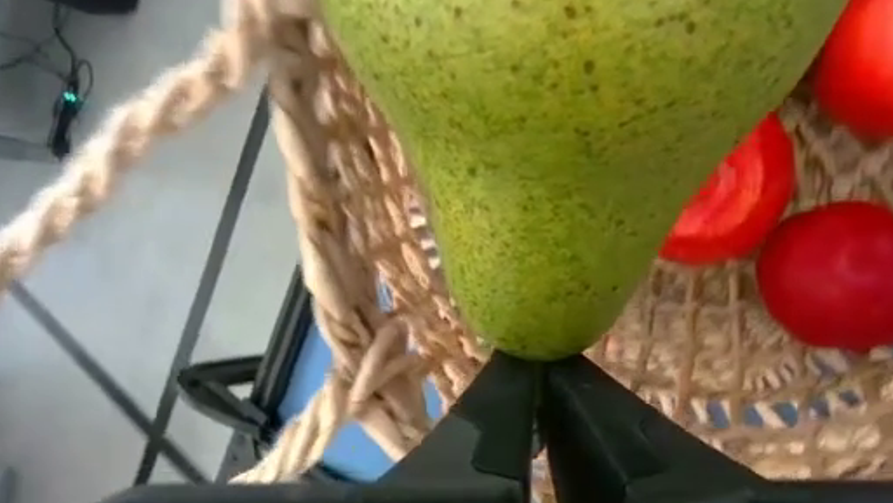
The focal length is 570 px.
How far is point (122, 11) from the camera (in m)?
2.043
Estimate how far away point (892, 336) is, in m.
0.233
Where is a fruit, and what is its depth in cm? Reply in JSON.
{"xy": [848, 274], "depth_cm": 23.0}
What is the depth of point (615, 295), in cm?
8.8
